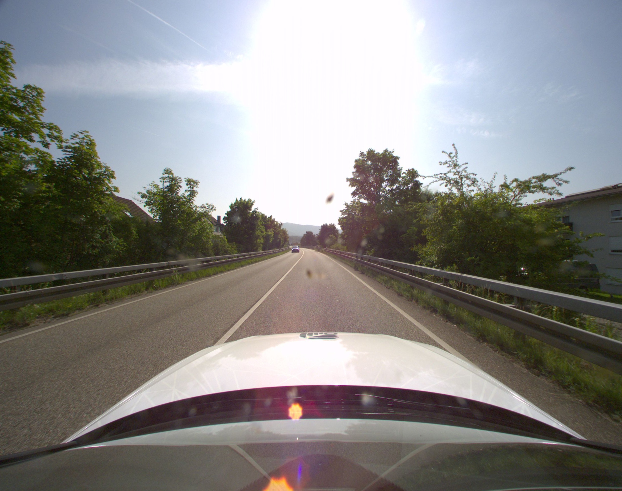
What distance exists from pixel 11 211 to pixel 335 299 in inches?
338

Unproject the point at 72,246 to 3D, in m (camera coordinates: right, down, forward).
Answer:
(-8.88, 0.09, 8.52)

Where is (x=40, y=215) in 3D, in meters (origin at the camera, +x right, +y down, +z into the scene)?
(-7.85, -0.82, 6.65)

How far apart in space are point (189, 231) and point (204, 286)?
197 inches

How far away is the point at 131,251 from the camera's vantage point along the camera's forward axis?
10013mm

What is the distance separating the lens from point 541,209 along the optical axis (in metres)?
6.62

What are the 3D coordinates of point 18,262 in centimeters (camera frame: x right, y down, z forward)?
(-761, 48, 596)

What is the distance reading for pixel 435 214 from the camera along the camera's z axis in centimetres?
750

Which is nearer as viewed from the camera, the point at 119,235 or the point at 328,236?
the point at 119,235

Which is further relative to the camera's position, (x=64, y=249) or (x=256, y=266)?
(x=256, y=266)

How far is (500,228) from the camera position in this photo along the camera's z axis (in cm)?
612

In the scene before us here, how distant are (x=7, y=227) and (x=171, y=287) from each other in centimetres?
458

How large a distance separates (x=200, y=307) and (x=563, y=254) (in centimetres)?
969

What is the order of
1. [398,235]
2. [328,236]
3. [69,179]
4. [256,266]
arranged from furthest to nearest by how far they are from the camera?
[328,236] > [256,266] > [398,235] > [69,179]

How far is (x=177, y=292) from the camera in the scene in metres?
8.59

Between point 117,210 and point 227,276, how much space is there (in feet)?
19.1

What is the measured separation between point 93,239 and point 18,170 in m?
3.18

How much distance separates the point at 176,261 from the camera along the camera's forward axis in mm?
12539

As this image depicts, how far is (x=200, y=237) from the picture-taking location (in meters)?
15.2

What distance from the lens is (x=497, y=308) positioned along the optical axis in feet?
11.2

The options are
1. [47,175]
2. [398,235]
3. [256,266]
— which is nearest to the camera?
[47,175]

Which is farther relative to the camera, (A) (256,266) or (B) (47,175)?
(A) (256,266)

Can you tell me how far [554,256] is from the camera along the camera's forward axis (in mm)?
6273
